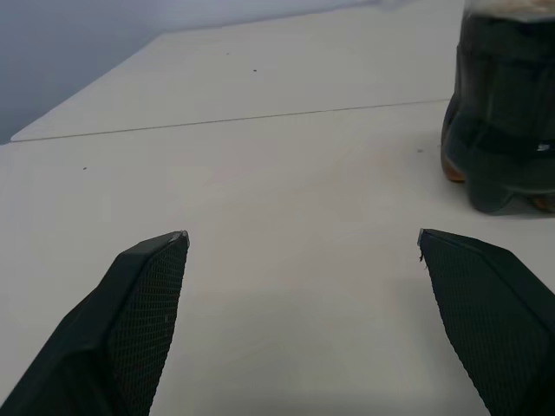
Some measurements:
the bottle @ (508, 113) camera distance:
12.7 centimetres
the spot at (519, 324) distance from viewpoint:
6.2 centimetres
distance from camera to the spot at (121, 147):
26.0 centimetres
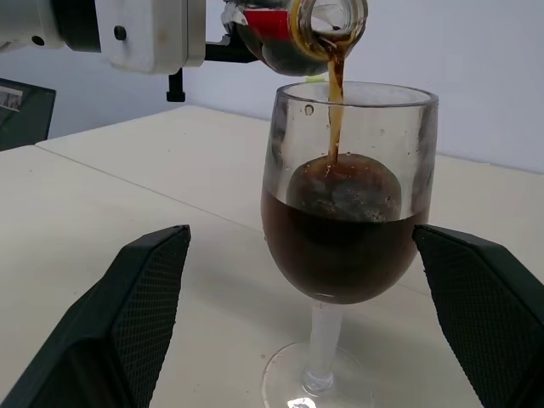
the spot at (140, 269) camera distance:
6.8 centimetres
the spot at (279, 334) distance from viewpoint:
23.3 centimetres
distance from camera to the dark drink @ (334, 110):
11.8 centimetres
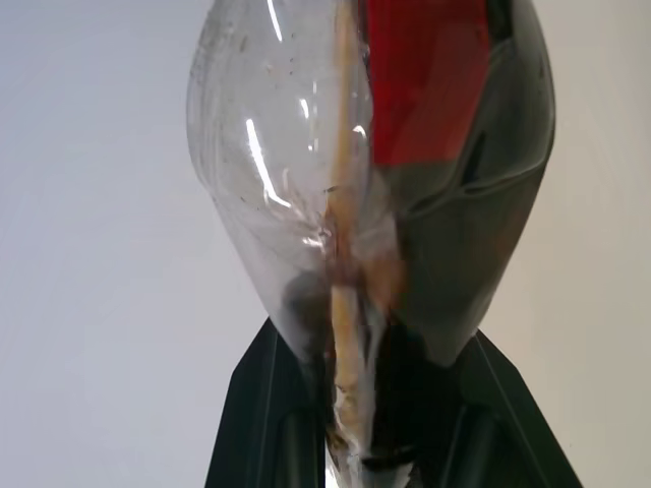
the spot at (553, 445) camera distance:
6.2 centimetres
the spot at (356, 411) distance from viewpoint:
6.7 centimetres
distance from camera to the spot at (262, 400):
6.2 centimetres
